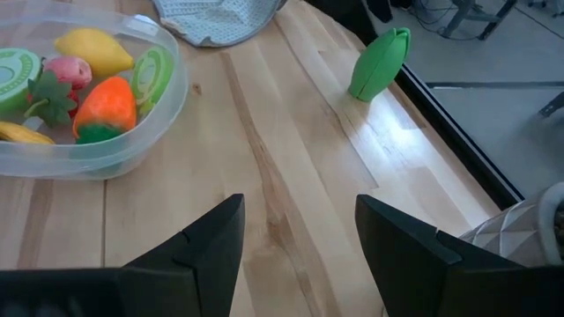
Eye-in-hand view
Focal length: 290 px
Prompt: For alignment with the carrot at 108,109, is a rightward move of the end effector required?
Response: No

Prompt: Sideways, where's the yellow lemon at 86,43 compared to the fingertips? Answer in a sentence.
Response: The horizontal offset in the image from the tool tip to the yellow lemon at 86,43 is 18.1 centimeters to the left.

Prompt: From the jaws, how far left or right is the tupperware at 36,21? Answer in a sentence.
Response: The side offset from the fingertips to the tupperware at 36,21 works out to 23.0 centimeters to the left.

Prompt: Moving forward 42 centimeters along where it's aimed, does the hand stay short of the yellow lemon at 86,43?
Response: No

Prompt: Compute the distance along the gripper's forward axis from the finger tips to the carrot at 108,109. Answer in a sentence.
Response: Counting only the direction the gripper points, the carrot at 108,109 is ahead of the jaw tips by 10.9 centimeters.

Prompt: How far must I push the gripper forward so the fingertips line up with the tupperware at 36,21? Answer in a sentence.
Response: Counting only the direction the gripper points, the tupperware at 36,21 is ahead of the jaw tips by 18.7 centimeters.

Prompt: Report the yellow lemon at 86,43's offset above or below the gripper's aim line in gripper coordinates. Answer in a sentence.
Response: The gripper's vertical error to the yellow lemon at 86,43, expressed in its own frame, is 6.1 centimeters up.

